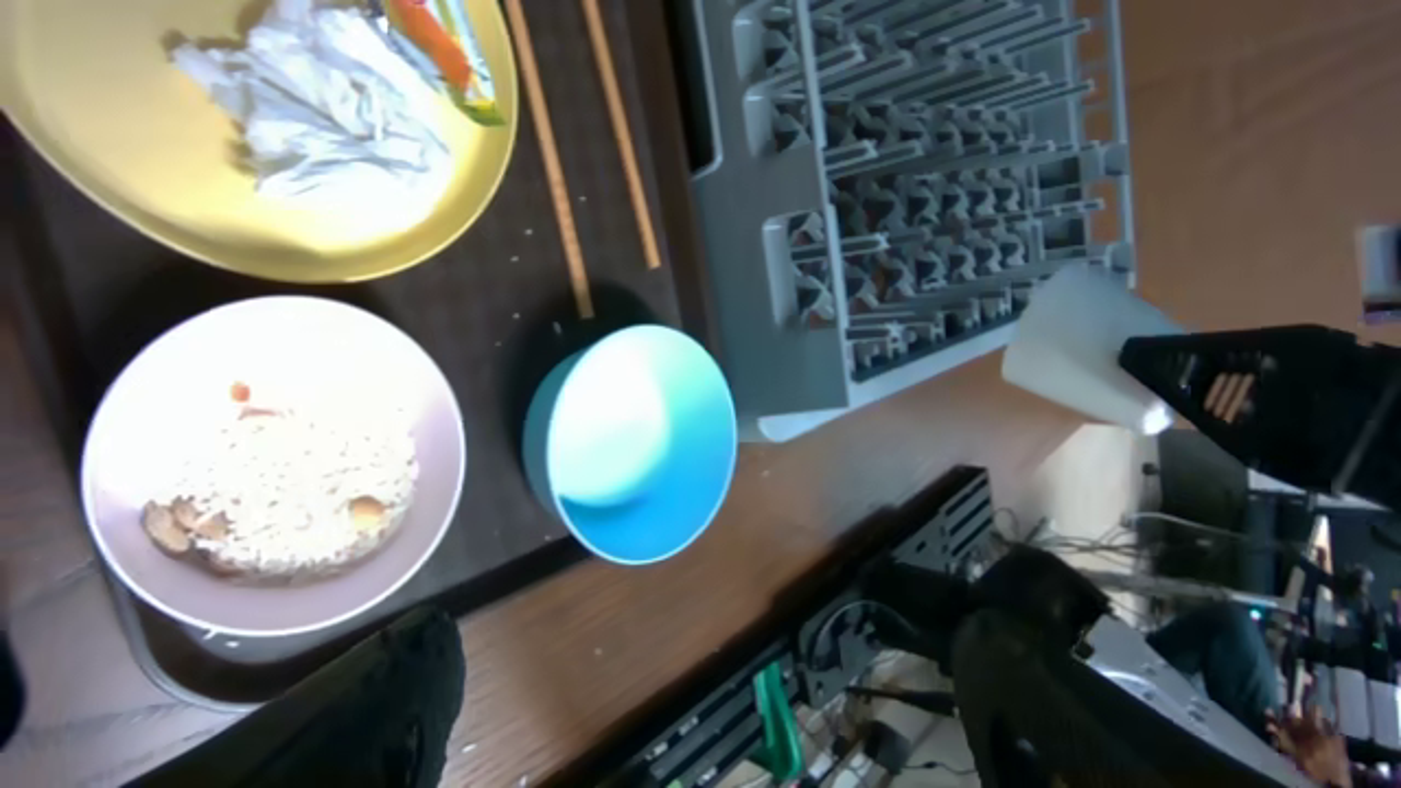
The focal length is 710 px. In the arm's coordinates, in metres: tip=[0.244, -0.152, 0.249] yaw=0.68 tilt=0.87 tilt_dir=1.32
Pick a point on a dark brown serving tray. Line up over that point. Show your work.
Dark brown serving tray: at (110, 287)
Spot straight below the gripper: (263, 484)
Offset right in the image ≈ -0.047 m
Offset up in the image ≈ 0.073 m
Image right, in the arm's axes = (cos(yaw), sin(yaw)) = (cos(0.68), sin(0.68)) = (0.778, 0.629)
Image up, in the arm's axes = (-sin(yaw), cos(yaw)) = (-0.629, 0.778)
Move = offset right × image right + offset up × image up = -0.047 × (0.778, 0.629) + 0.073 × (-0.629, 0.778) = (-0.082, 0.027) m
Target = tip + move = (0.244, -0.152) + (-0.082, 0.027) = (0.162, -0.125) m
Distance to move = √((-0.082)² + 0.027²) = 0.086 m
Lined up before moving (within 0.02 m)? 0.086 ≥ 0.02, so no
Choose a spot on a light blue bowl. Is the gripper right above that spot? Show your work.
Light blue bowl: at (629, 447)
Spot straight below the gripper: (263, 484)
Offset right in the image ≈ 0.182 m
Offset up in the image ≈ 0.009 m
Image right, in the arm's axes = (cos(yaw), sin(yaw)) = (cos(0.68), sin(0.68)) = (0.778, 0.629)
Image up, in the arm's axes = (-sin(yaw), cos(yaw)) = (-0.629, 0.778)
Move = offset right × image right + offset up × image up = 0.182 × (0.778, 0.629) + 0.009 × (-0.629, 0.778) = (0.136, 0.121) m
Target = tip + move = (0.244, -0.152) + (0.136, 0.121) = (0.380, -0.031) m
Distance to move = √(0.136² + 0.121²) = 0.182 m
Lined up (within 0.02 m)? 0.182 ≥ 0.02, so no
